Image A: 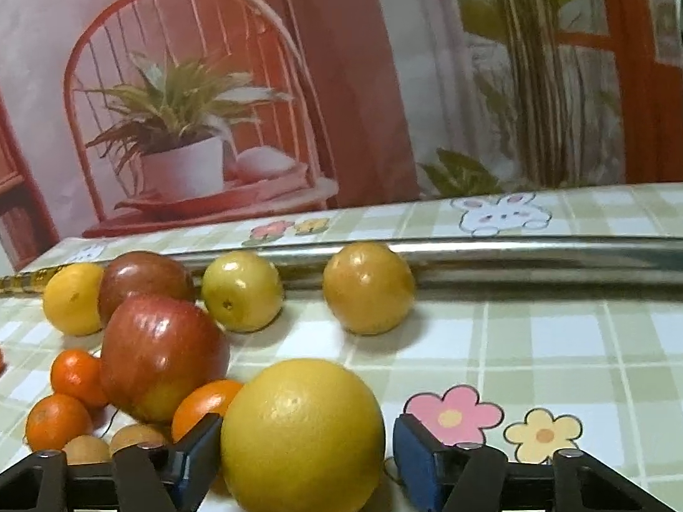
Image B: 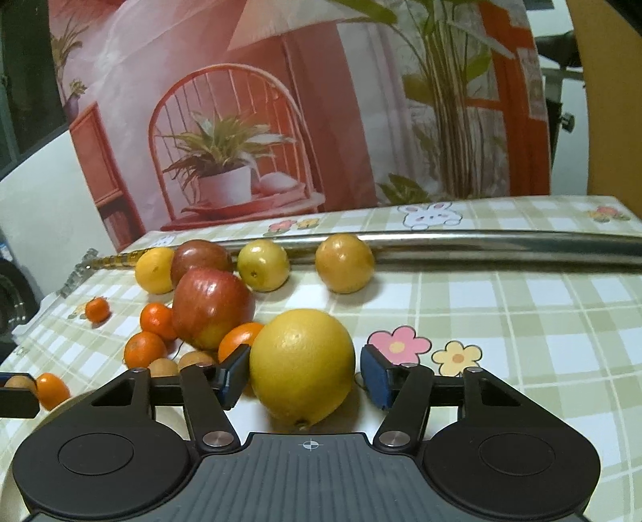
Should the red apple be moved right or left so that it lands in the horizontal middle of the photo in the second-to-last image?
right
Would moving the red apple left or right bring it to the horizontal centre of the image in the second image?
right
